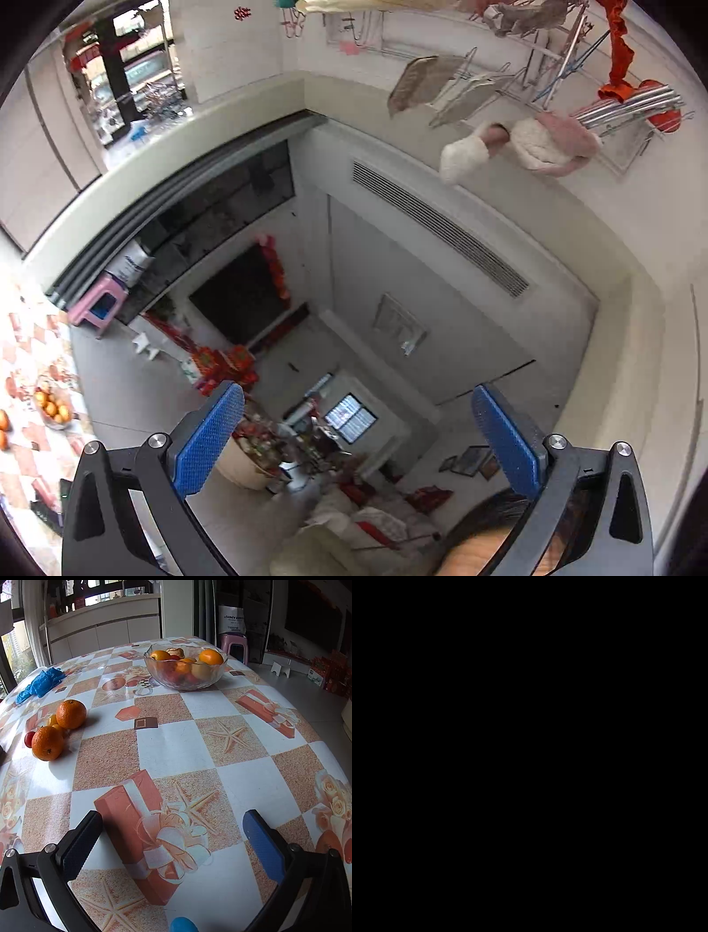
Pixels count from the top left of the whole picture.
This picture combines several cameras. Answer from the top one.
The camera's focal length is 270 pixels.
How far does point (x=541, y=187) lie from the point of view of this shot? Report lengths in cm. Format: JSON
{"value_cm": 93.0}
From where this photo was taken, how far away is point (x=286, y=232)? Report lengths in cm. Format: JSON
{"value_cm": 325.7}
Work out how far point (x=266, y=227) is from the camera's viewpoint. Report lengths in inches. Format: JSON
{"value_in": 115.2}
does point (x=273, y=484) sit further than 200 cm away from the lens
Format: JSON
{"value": true}
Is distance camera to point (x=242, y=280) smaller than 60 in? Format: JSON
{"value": false}
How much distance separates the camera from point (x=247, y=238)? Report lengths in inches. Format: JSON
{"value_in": 110.4}
